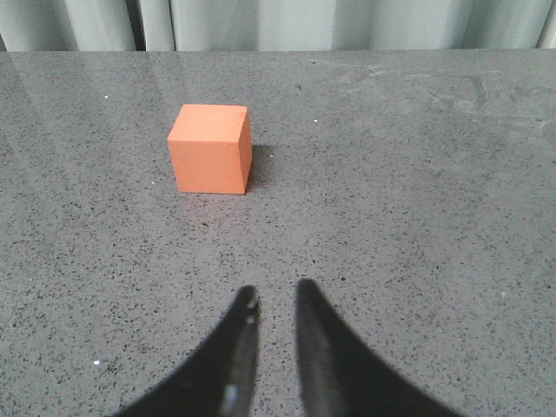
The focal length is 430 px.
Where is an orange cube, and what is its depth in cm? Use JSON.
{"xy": [209, 139], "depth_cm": 35.8}
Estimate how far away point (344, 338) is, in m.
0.085
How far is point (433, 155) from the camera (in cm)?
43.3
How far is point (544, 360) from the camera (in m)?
0.271
